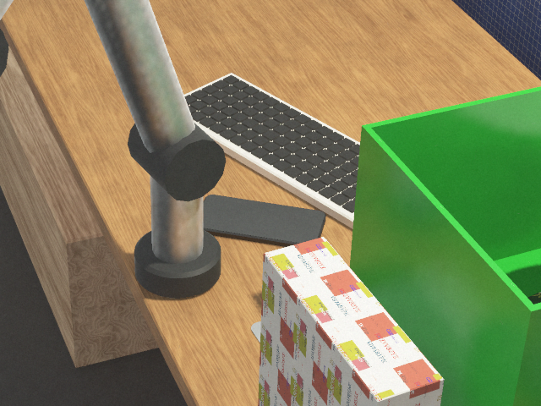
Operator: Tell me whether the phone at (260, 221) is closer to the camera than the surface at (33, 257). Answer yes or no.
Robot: yes
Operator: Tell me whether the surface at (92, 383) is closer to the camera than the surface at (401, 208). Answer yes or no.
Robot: no
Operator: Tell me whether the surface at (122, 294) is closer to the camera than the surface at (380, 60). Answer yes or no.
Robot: no
